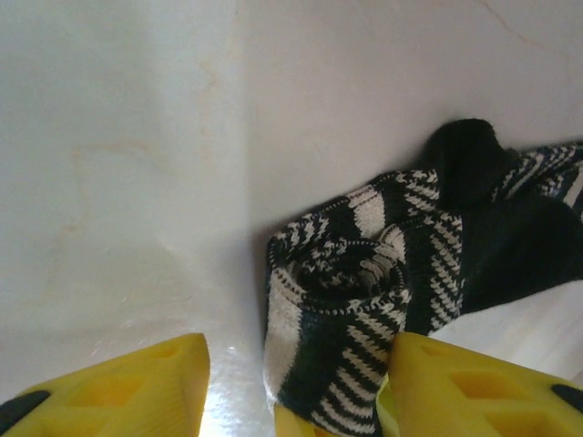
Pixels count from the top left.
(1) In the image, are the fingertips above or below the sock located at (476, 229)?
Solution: Below
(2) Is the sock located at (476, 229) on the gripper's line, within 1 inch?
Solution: No
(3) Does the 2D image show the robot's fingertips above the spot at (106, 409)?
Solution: Yes
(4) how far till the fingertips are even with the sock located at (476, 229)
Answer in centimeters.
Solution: 4.5
